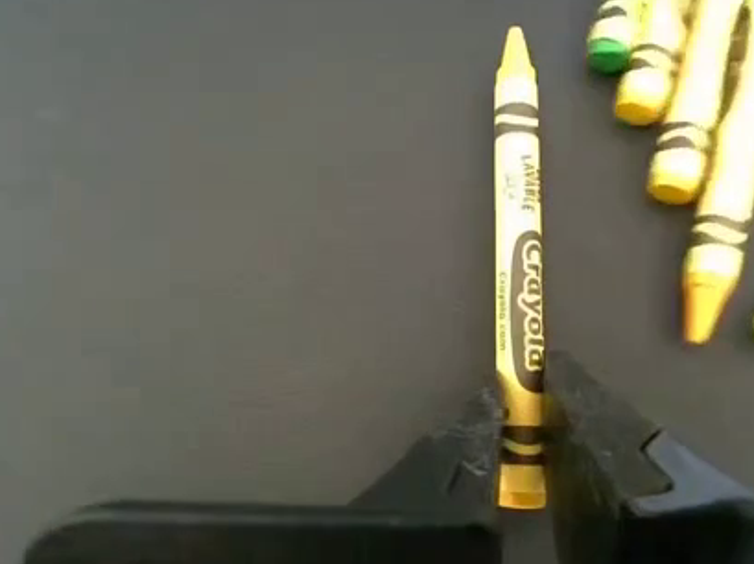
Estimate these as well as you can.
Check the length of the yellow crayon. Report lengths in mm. 94 millimeters
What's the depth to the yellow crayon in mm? 107 millimeters
